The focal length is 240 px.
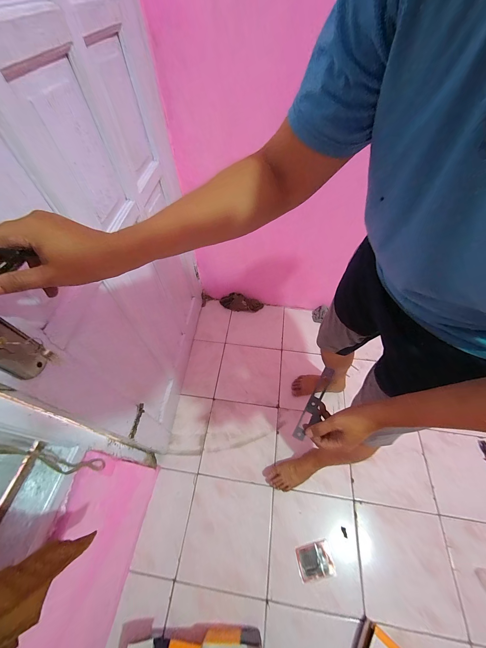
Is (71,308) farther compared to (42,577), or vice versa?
(71,308)

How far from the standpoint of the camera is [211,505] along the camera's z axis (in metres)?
0.893

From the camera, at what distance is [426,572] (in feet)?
2.609

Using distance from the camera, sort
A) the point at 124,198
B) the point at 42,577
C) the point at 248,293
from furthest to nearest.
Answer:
the point at 248,293 > the point at 124,198 > the point at 42,577

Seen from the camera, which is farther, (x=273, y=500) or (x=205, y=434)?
(x=205, y=434)

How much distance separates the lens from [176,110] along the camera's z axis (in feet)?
2.451

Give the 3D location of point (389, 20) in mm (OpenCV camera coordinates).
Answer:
(111, -232, 183)

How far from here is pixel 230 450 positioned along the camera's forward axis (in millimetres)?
980

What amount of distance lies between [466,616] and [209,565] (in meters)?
0.813

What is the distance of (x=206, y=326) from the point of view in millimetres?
1323

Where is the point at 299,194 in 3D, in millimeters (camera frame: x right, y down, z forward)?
(78, -178, 331)

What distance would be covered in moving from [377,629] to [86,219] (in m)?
1.322

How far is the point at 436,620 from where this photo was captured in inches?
28.85

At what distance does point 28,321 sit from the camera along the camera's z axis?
1.215 feet

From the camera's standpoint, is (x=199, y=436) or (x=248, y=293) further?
(x=248, y=293)

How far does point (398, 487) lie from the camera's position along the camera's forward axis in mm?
915

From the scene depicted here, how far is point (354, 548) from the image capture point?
0.813 metres

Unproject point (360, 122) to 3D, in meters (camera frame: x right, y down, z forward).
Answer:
(0.120, -0.207, 0.247)

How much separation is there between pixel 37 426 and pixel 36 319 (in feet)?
0.713

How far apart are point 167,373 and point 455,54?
1022 mm

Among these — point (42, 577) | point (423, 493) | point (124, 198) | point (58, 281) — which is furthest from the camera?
point (423, 493)

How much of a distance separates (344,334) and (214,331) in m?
0.769

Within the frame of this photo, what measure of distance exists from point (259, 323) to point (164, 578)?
1.065 m
